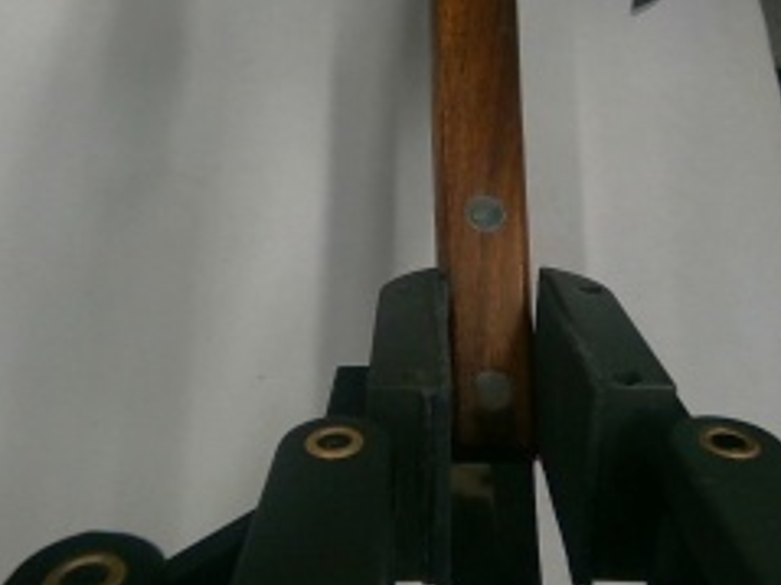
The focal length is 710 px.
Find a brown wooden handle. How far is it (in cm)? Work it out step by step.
Position in the image: (478, 161)
Edge pixels: (437, 190), (525, 186)
Size in the image = √((525 − 437)² + (190 − 186)²) = 88 px
True size ≈ 1.2 cm
Distance from the camera = focal length × true size ÷ size in the image = 710 × 1.2 ÷ 88 = 9.7 cm
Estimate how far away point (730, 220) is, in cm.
18.4
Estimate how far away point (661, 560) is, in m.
0.071
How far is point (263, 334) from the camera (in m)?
0.166
